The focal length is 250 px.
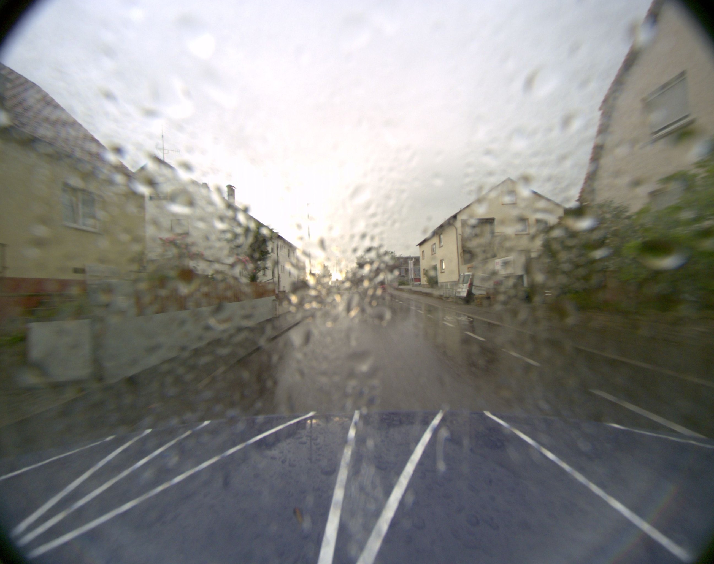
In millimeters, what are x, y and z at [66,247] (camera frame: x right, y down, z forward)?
(-8690, -1099, 7464)

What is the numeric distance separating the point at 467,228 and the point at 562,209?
320 inches

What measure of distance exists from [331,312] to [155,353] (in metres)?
9.63

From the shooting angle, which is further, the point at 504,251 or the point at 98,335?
the point at 504,251

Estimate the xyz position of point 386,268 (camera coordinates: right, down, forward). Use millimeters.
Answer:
(6682, -3983, 59670)

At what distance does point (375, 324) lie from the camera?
31.7ft

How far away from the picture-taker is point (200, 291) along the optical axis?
634 cm

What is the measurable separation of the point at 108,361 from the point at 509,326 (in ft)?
33.0

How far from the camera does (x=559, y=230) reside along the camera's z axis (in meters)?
7.31

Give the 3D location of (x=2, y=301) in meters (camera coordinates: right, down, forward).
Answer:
(-7.45, 0.35, 5.25)

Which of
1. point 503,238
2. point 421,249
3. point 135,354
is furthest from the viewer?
point 421,249

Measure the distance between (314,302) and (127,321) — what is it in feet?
55.3

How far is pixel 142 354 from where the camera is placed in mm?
4581

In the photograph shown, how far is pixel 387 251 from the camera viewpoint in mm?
64059

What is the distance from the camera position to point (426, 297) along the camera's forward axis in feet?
71.5

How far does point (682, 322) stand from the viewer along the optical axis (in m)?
4.92

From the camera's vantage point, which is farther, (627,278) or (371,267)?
(371,267)

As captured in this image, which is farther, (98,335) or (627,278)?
(627,278)

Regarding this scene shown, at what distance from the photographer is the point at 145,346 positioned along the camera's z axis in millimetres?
4653

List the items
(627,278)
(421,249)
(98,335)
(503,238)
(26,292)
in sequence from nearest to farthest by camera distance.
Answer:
1. (98,335)
2. (627,278)
3. (26,292)
4. (503,238)
5. (421,249)

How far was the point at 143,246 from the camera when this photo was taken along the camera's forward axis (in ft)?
33.1

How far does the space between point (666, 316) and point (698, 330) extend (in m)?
1.28

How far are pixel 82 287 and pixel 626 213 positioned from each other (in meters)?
15.7
